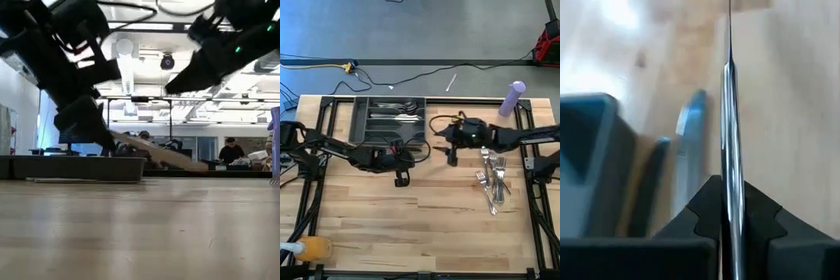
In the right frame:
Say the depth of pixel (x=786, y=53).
Roughly 18.1 cm from the viewpoint.
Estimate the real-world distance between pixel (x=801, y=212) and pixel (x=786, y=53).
I get 11.1 cm.
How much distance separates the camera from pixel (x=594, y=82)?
It's about 24.4 cm away.
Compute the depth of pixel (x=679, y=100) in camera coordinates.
Close to 20.1 cm.
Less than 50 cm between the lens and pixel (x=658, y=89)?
Yes
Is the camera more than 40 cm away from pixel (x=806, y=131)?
No
